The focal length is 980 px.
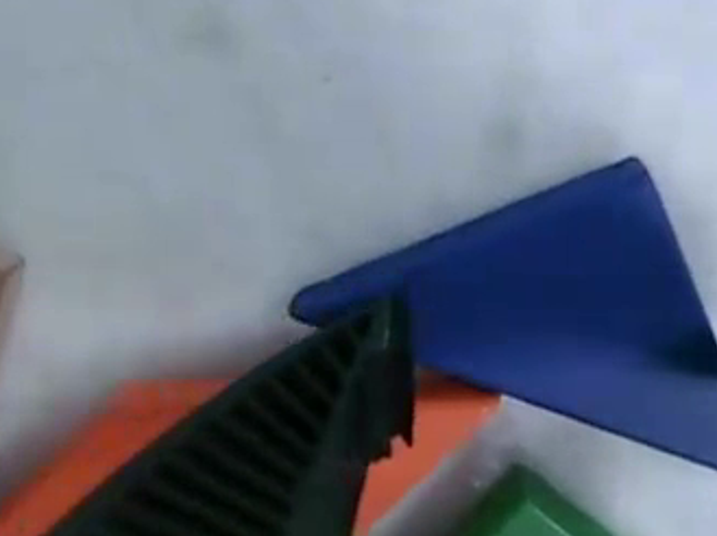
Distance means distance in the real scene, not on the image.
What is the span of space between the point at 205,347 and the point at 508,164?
0.047 meters

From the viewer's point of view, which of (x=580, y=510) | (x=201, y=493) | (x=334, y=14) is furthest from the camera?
(x=580, y=510)

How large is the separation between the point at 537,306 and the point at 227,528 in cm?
4.9

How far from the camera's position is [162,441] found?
4.02 inches

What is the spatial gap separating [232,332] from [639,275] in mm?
54

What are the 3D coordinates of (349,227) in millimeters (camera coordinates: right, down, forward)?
(-1, -5, 129)

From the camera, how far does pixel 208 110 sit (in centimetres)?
12.5

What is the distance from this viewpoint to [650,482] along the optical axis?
5.54 inches

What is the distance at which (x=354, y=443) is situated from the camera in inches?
4.48

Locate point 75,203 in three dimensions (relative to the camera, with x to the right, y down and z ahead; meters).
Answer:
(-0.036, -0.008, 0.130)

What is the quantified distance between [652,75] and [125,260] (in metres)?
0.072

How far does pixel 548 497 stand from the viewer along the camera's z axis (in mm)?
141

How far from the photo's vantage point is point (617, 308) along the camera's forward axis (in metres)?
0.123

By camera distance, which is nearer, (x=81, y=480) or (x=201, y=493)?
(x=201, y=493)

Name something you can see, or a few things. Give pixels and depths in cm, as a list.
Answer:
- blue triangle (552, 297): 12.3 cm

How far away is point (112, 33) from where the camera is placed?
0.401 feet

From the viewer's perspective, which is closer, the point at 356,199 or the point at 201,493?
the point at 201,493

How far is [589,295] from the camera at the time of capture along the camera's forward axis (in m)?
0.122
